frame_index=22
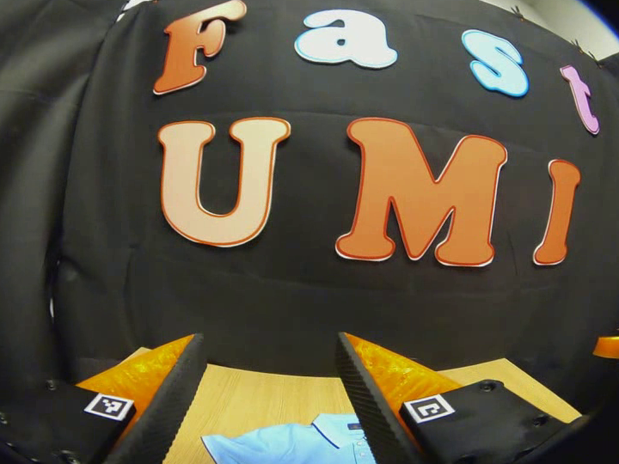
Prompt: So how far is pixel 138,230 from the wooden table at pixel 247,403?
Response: 54.2 centimeters.

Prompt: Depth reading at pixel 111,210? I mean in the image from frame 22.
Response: 56.2 centimeters.

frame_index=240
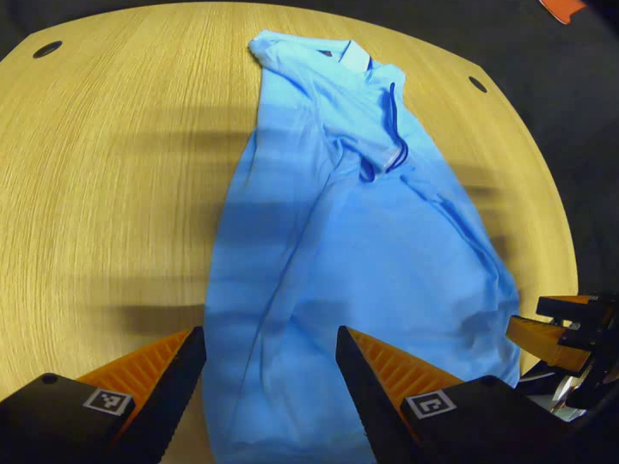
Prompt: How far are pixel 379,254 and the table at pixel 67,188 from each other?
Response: 27.1 centimeters.

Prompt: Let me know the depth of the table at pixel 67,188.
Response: 16.4 centimeters.

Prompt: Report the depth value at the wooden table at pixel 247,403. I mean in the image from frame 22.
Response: 49.4 centimeters.

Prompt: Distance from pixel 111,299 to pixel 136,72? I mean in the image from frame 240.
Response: 28.9 centimeters.

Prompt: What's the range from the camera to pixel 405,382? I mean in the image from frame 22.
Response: 9.5 centimeters.

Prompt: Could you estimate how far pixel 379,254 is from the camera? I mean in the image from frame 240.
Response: 21.3 centimeters.

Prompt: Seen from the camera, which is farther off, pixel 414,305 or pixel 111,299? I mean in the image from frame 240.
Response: Pixel 414,305.

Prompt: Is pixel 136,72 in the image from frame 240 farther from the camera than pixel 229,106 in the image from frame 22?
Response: No.

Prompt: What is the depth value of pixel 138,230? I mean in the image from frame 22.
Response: 59.2 centimeters.

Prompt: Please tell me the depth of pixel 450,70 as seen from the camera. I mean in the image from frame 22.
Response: 47.0 centimeters.

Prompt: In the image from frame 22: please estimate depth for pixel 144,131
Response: 55.8 centimeters.

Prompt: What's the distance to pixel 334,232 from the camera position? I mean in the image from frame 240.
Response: 20.8 centimeters.

